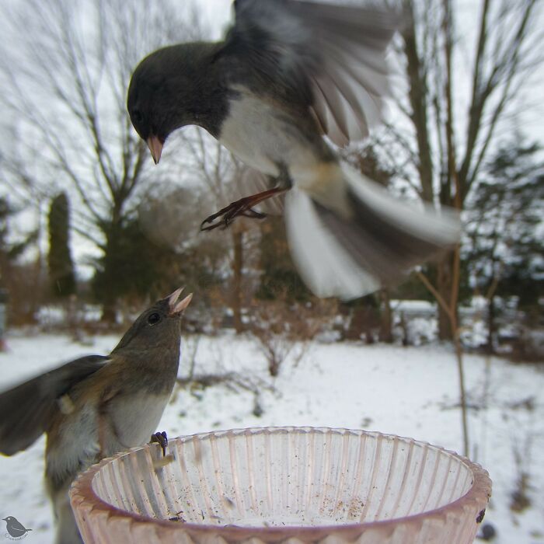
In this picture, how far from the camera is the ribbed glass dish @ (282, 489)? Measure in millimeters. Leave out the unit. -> 255
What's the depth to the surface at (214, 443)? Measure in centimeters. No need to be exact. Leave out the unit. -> 25
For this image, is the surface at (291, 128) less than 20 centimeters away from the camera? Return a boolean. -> False
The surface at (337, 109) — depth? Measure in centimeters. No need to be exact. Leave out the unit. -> 25
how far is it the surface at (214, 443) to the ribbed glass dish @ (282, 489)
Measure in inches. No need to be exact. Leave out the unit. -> 1
